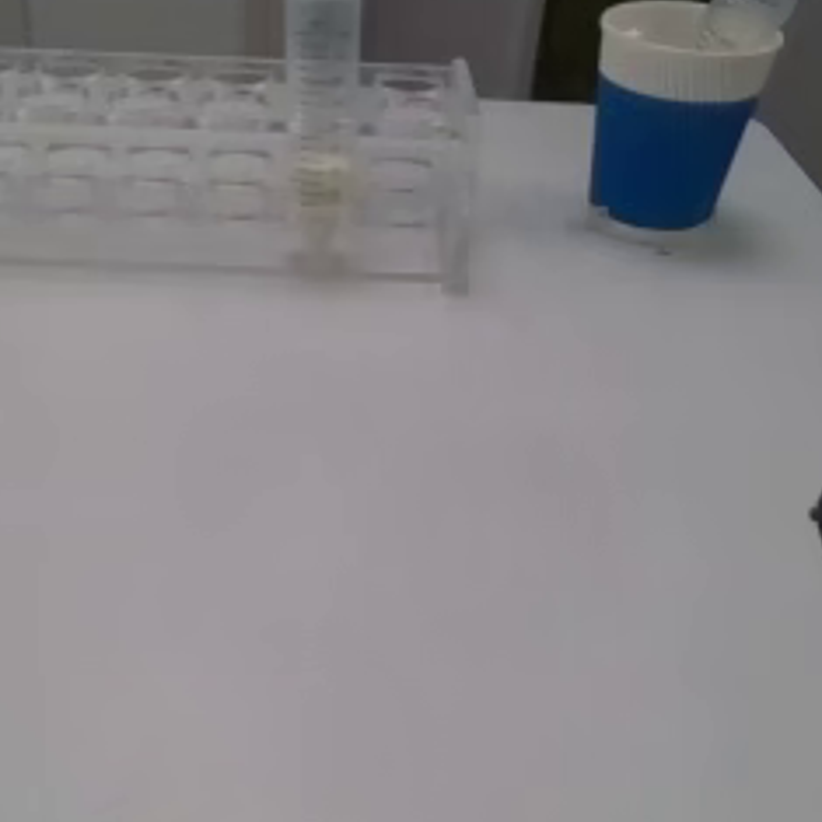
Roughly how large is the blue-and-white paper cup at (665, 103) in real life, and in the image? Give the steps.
True size ~ 10.0 cm
Edge pixels: (622, 222), (701, 5)
Size in the image = sqrt((701 - 622)**2 + (222 - 5)**2) = 231 px
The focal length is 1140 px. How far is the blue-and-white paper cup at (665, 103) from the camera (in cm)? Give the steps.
Distance = focal length * true size / size in the image = 1140 * 10.0 / 231 = 49.4 cm
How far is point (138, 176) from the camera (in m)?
0.490
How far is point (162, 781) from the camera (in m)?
0.284
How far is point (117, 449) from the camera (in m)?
0.391
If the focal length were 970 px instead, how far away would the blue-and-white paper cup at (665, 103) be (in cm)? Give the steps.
Distance = focal length * true size / size in the image = 970 * 10.0 / 231 = 42.0 cm
